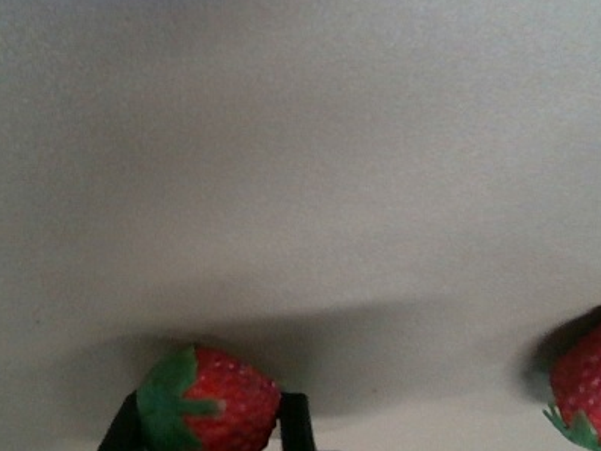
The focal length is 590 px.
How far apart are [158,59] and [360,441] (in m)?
0.122

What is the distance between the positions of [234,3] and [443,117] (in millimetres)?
49

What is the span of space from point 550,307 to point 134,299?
4.15 inches

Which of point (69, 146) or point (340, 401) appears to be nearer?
point (69, 146)

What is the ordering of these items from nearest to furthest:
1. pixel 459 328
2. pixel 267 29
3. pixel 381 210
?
pixel 267 29 < pixel 381 210 < pixel 459 328

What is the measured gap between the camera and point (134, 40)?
10.8cm

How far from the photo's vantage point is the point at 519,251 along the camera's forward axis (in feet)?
0.478

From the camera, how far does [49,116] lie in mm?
113

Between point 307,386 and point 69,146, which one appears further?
point 307,386

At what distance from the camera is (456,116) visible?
0.125 metres

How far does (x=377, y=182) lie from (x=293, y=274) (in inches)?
1.17

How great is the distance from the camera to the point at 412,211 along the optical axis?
136mm

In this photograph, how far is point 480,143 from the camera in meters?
0.129

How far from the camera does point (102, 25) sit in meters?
0.106

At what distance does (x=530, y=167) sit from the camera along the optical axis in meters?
0.134

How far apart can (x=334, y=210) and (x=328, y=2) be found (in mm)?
45

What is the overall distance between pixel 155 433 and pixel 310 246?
0.057m

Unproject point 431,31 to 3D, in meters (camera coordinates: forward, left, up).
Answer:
(0.116, -0.025, 0.038)

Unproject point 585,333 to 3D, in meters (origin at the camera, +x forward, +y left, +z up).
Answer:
(0.163, -0.075, -0.029)

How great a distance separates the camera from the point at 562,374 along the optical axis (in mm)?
156

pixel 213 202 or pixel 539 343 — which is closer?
pixel 213 202

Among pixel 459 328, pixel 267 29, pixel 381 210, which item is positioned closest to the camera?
pixel 267 29

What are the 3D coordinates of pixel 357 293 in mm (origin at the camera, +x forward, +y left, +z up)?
(146, -14, -17)
